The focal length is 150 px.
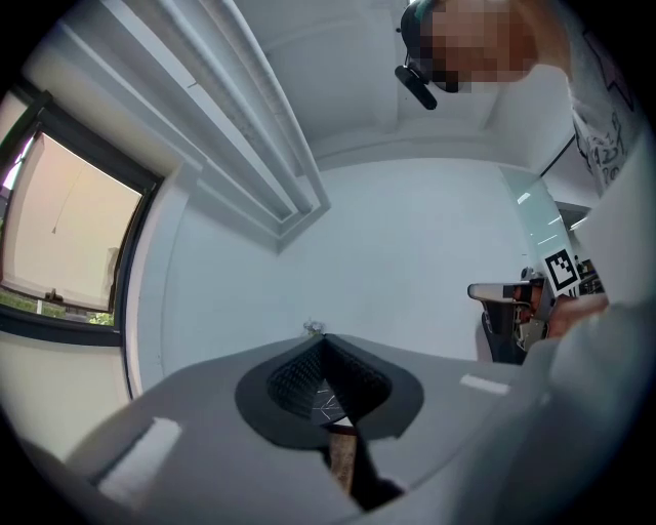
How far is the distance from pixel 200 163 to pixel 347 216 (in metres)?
1.15

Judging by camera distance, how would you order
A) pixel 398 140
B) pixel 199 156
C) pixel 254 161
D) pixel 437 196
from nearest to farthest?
pixel 199 156 → pixel 254 161 → pixel 437 196 → pixel 398 140

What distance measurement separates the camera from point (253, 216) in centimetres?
114.2

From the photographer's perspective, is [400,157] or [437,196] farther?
[400,157]

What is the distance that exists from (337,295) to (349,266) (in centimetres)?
25.3

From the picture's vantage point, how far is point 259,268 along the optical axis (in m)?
1.19

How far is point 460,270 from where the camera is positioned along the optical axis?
37.68 inches

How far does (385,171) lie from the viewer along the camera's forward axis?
4.513ft

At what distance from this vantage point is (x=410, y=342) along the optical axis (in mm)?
939

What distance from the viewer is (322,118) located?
1625mm

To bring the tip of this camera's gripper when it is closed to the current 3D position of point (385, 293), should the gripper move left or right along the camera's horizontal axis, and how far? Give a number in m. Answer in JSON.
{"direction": "right", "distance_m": 0.428}

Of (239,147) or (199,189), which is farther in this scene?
(239,147)

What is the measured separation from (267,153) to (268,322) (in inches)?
49.65

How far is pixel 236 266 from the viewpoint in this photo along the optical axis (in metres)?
0.94

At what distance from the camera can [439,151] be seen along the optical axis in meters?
1.45

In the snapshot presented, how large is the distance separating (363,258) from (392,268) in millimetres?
234

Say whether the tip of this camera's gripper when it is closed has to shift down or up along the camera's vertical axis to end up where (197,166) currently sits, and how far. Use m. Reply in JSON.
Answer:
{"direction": "up", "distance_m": 0.550}

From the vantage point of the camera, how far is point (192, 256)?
0.64 metres

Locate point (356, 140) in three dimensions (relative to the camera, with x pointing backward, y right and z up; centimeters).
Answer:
(-178.6, 40.2, 164.6)

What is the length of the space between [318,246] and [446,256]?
3.471 feet

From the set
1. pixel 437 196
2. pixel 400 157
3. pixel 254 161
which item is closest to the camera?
pixel 254 161

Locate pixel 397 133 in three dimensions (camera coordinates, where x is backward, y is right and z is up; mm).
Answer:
(-1666, 971, 1758)

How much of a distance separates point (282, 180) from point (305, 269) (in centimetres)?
73.9

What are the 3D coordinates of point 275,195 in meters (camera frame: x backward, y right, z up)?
(-1.257, -0.452, 0.576)

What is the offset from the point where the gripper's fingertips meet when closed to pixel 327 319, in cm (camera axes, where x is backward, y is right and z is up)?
(-104.3, -0.3, -40.1)

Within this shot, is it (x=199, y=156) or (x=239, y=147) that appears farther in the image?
(x=239, y=147)

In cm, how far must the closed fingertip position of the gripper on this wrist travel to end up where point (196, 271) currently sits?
87.1
